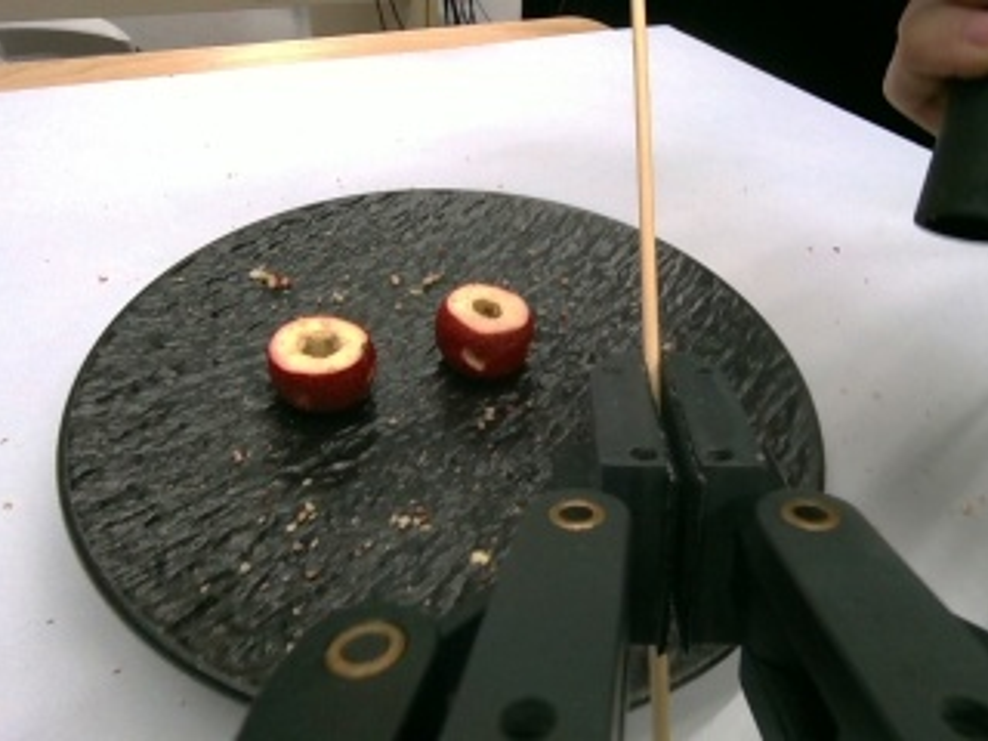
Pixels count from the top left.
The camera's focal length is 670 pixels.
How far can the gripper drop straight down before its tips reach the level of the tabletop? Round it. The tips are 0.08 m up.
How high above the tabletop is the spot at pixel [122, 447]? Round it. It's 0.02 m up.
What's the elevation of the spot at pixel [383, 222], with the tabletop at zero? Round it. It's 0.02 m up.
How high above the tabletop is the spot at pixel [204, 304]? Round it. It's 0.02 m up.
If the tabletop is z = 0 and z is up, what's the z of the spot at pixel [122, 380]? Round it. Its height is 0.02 m.
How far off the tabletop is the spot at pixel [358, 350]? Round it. It's 0.03 m up.
